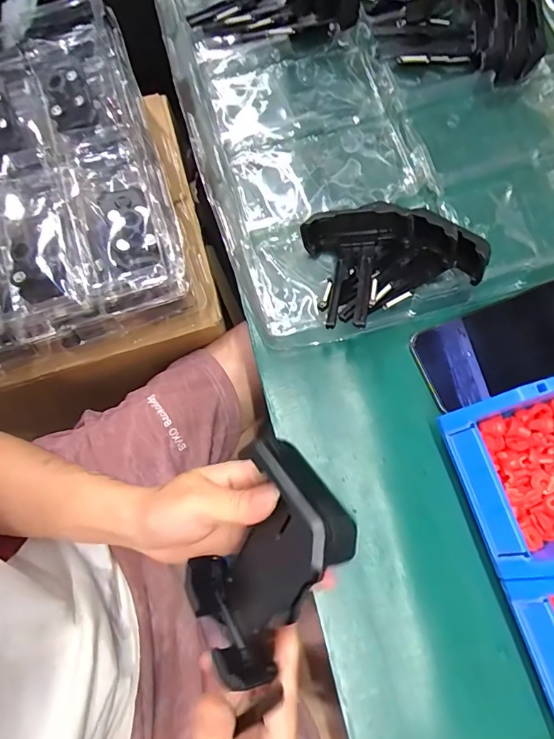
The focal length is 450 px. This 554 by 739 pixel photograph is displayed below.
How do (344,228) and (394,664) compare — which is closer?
(394,664)

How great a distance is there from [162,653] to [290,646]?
0.274 meters

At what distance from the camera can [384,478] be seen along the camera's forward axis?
36.6 cm

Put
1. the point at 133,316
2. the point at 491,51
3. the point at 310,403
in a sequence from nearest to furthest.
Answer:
the point at 310,403 → the point at 491,51 → the point at 133,316

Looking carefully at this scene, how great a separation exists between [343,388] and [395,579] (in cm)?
15.6

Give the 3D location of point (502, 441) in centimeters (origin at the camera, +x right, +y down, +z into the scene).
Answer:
(17.8, 5.7, 35.4)

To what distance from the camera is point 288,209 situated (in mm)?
424

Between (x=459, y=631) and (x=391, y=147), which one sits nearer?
(x=459, y=631)

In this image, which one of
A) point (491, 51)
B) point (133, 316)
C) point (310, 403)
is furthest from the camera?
point (133, 316)

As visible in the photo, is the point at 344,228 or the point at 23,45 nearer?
the point at 344,228

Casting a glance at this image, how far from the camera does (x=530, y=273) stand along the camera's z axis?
38.6 centimetres

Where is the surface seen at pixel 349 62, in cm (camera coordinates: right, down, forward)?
(7.8, -32.8, 47.9)

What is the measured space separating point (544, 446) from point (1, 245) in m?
0.620

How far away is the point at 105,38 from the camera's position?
57.5 cm

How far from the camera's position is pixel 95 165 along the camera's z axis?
1.788ft

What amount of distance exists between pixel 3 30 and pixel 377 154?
19.33 inches

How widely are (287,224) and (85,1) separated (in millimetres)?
395

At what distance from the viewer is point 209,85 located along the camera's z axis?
0.462 meters

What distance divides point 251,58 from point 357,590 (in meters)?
0.517

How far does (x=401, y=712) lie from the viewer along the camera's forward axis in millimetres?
325

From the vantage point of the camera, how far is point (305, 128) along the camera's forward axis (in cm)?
44.3

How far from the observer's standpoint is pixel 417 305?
0.386 metres

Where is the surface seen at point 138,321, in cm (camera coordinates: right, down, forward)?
(-17.1, -5.9, 55.3)
